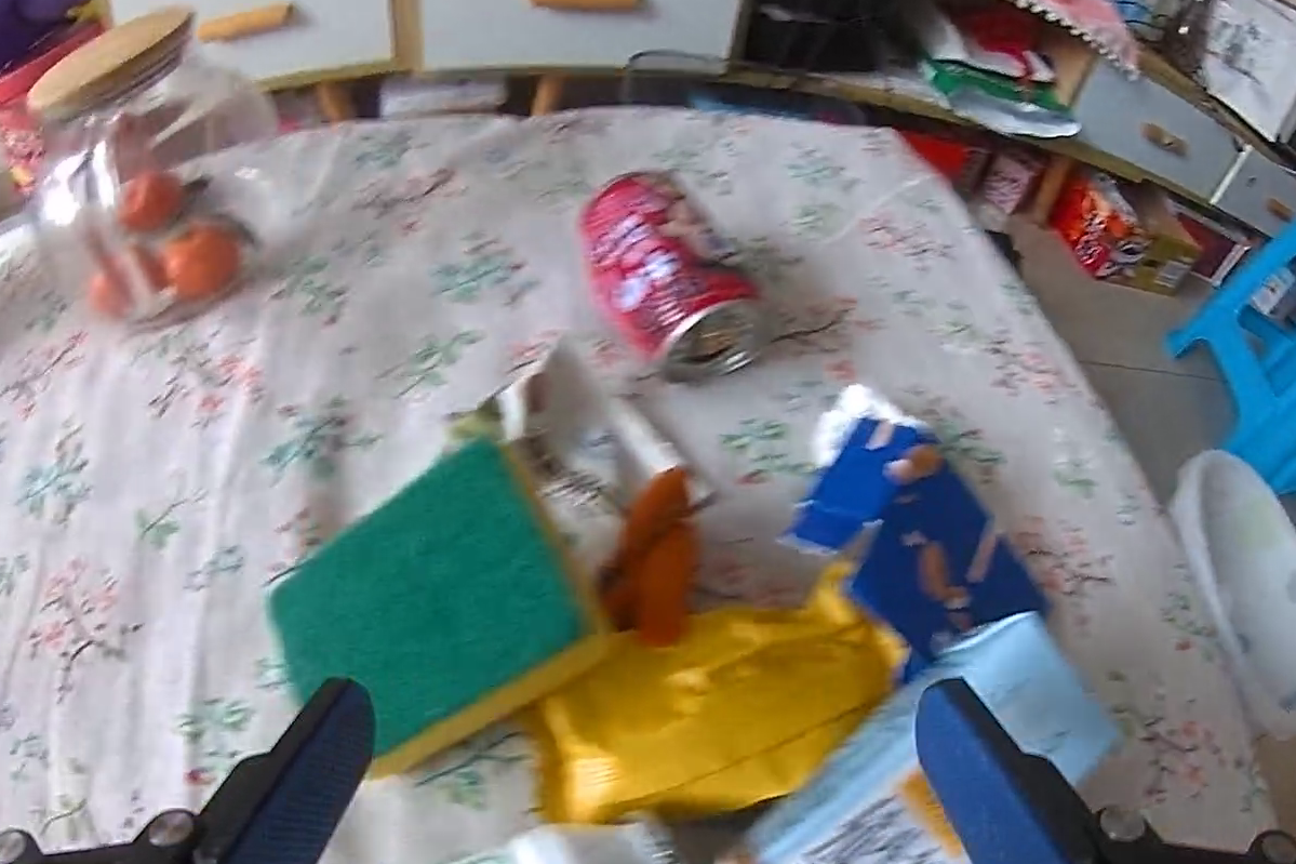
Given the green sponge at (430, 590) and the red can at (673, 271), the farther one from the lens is the red can.
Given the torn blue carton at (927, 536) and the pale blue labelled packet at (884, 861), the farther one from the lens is the torn blue carton.
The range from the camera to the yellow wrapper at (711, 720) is 172 mm.
